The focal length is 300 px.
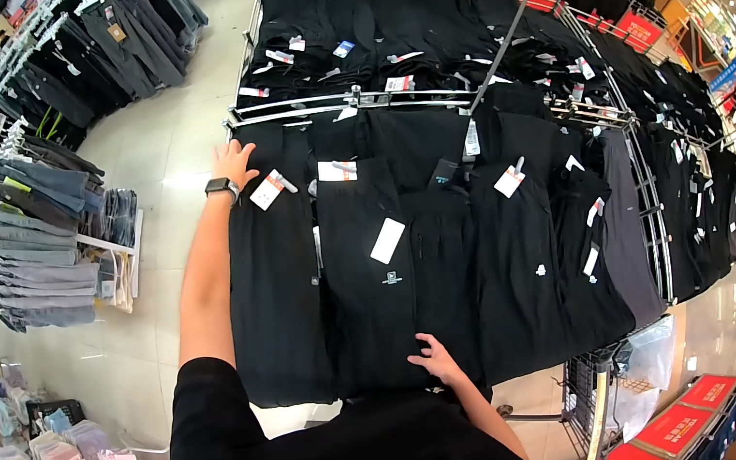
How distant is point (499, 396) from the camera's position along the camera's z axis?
4.987ft

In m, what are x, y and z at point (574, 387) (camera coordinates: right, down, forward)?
(0.857, 0.636, 0.874)

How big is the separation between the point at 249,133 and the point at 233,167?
29.6 centimetres

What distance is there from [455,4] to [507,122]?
77.7cm

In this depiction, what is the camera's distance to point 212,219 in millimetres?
427

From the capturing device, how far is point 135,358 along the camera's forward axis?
1.39 m

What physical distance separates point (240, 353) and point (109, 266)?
5.457 feet

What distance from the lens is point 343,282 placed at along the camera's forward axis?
0.70m

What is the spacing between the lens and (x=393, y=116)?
0.72 m

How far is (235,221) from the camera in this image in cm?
62.6

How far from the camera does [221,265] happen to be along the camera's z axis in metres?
0.39

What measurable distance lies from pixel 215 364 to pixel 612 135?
1.19 meters

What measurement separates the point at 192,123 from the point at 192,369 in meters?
2.17

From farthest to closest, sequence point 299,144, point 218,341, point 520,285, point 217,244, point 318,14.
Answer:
point 318,14
point 299,144
point 520,285
point 217,244
point 218,341

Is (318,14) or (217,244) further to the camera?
(318,14)

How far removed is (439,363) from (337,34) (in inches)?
44.62

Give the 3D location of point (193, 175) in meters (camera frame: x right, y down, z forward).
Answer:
(-1.172, -0.374, 1.739)

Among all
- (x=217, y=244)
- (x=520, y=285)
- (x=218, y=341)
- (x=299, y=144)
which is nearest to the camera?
(x=218, y=341)

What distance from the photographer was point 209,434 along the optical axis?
0.20 meters

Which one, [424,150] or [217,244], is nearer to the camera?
[217,244]

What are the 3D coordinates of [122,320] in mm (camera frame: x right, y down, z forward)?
(-1829, 678, 1585)

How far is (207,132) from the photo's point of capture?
1.78 meters

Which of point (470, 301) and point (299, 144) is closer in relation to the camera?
point (470, 301)
